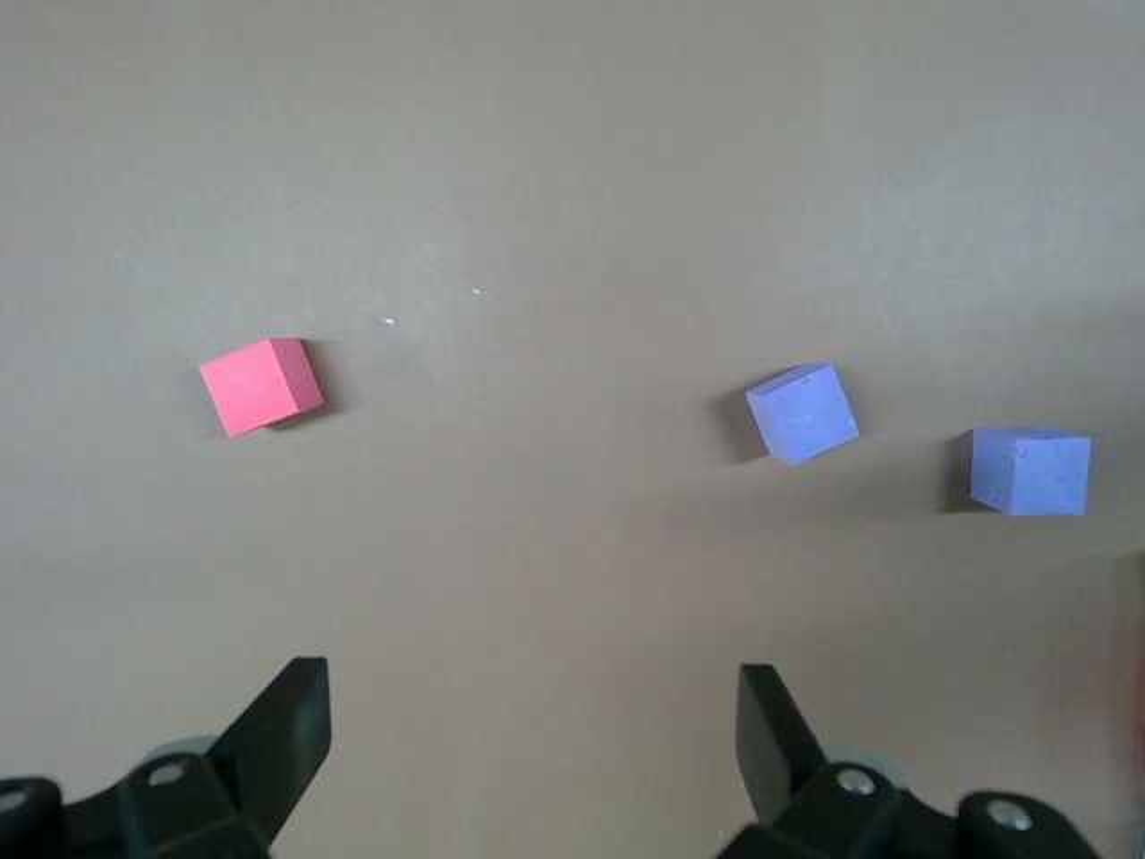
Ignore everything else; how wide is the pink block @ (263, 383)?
2.9 in.
